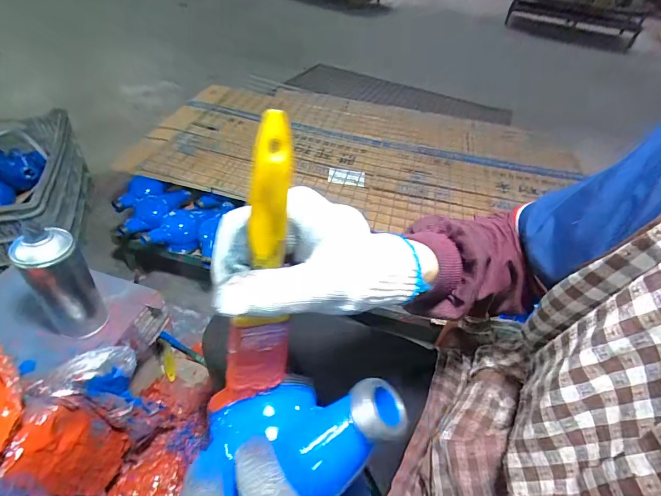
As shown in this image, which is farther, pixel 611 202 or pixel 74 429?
pixel 74 429

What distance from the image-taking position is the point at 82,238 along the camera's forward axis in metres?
0.96

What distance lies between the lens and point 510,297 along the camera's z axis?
0.35 m

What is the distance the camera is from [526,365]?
396 mm

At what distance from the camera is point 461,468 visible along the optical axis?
1.041 ft

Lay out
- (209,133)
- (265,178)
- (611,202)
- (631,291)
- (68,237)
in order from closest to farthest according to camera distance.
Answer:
(265,178) → (631,291) → (611,202) → (68,237) → (209,133)

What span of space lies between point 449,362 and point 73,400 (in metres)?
0.48

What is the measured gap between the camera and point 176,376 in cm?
74.4

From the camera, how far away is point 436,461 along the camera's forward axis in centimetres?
34.5

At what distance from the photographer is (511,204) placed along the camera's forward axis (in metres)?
1.01

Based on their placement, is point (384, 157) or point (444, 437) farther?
point (384, 157)

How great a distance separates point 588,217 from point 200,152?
0.96m

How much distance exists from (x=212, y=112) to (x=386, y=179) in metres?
0.60

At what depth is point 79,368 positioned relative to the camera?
0.47 m

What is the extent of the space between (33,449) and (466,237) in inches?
20.61

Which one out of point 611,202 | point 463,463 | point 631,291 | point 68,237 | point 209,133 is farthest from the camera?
point 209,133

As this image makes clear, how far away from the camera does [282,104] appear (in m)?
1.34

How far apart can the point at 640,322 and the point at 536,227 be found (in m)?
0.14

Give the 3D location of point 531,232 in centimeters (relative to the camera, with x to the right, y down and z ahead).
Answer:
(18.2, -1.4, 32.6)

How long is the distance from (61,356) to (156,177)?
1.748 ft

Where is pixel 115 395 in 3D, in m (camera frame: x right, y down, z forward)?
(-0.303, 0.208, 0.507)

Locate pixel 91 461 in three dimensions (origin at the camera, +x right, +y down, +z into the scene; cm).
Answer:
(-33.2, 29.7, 50.0)
